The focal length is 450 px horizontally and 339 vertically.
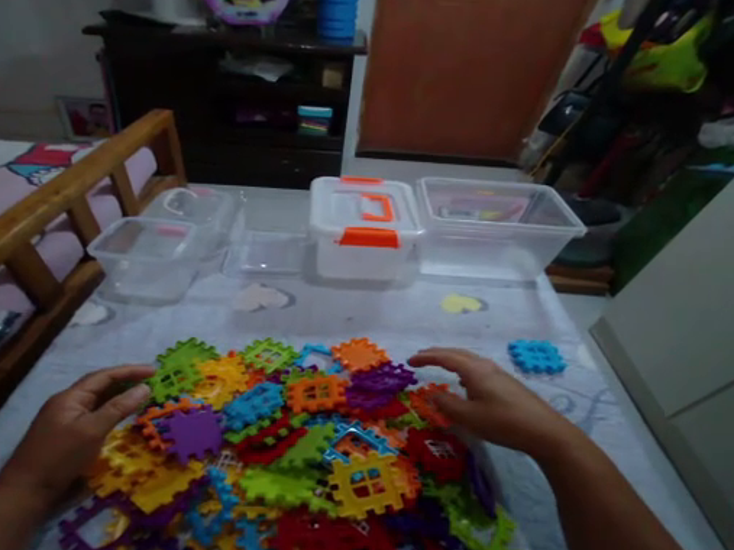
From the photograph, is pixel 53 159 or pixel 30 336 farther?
pixel 53 159

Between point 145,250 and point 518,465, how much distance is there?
1.802ft

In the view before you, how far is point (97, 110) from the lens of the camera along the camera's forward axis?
219.9 cm

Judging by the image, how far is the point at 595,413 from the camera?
0.47 meters

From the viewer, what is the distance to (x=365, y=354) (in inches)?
19.17

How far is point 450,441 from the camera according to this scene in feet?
1.32

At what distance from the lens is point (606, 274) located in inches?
63.38

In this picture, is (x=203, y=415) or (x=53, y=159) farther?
(x=53, y=159)

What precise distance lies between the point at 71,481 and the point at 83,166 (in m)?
0.58

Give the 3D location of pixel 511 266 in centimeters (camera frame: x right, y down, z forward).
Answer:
(21.1, -1.7, 68.5)

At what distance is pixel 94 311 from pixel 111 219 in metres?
0.34

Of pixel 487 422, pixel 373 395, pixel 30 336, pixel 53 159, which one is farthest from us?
pixel 53 159

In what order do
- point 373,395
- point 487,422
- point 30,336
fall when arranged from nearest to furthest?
point 487,422 → point 373,395 → point 30,336

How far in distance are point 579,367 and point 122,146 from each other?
0.82 meters

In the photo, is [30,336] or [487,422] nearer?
[487,422]

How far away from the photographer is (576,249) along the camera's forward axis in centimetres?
170.0

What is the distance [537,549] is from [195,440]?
11.43 inches

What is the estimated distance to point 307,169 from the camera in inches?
72.84

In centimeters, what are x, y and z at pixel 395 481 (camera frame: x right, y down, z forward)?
(2.1, 20.5, 32.9)

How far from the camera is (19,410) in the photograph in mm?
383

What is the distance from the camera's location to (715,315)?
0.96 metres

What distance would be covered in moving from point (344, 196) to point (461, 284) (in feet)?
0.75

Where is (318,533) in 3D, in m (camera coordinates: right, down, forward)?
(-0.033, 0.234, 0.294)
